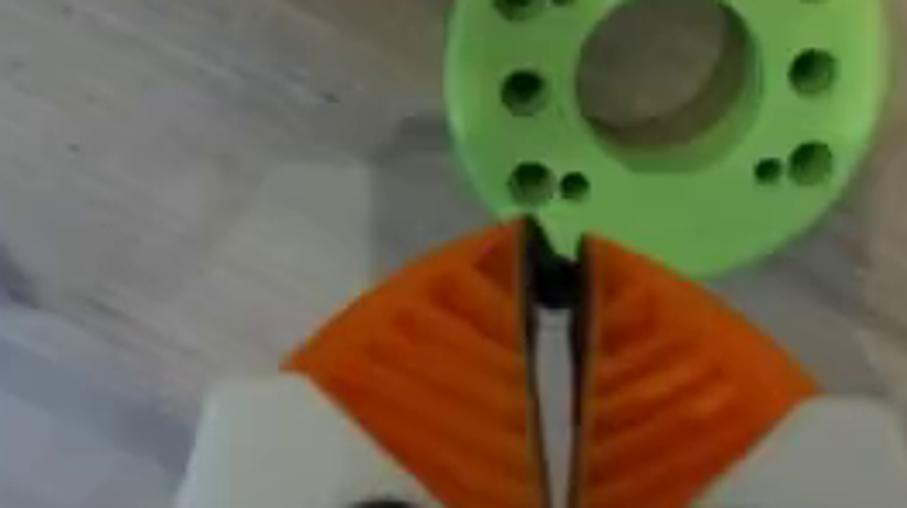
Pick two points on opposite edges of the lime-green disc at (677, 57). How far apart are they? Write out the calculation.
Physical span ~ 8.8 cm
Opposite edges: (451, 17), (883, 95)
Span in pixels = sqrt((883 - 451)**2 + (95 - 17)**2) = 439 px
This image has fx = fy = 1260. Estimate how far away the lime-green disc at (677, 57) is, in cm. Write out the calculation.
Depth = focal length * physical span / span in pixels = 1260 * 8.8 / 439 = 25.3 cm
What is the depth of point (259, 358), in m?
0.290
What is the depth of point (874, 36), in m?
0.250
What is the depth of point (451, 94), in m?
0.251
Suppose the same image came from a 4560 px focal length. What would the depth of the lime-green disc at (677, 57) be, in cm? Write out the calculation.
Depth = focal length * physical span / span in pixels = 4560 * 8.8 / 439 = 91.4 cm
